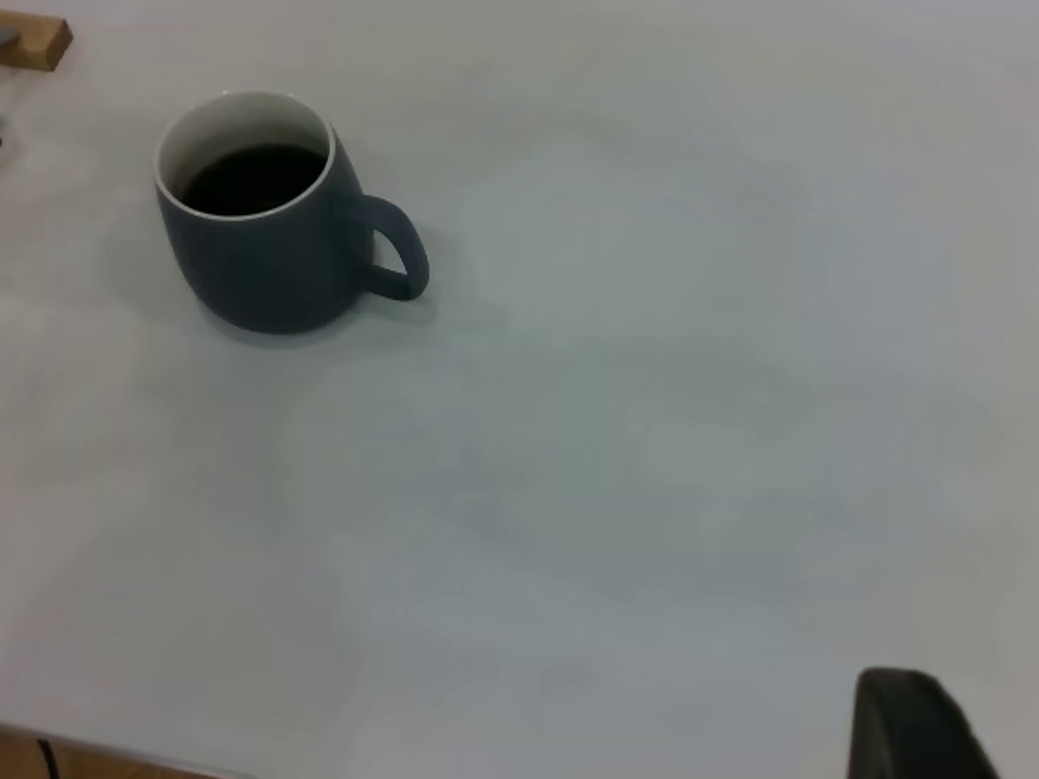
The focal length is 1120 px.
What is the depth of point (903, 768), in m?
0.100
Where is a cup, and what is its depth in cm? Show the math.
Position in the image: (277, 247)
Edges: (250, 92), (321, 326)
Size in pixels = √((321 − 250)² + (326 − 92)²) = 245 px
Physical size ≈ 11.6 cm
Depth = focal length × physical size / size in pixels = 1120 × 11.6 / 245 = 53.0 cm
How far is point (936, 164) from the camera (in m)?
0.635
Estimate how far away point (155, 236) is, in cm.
59.8
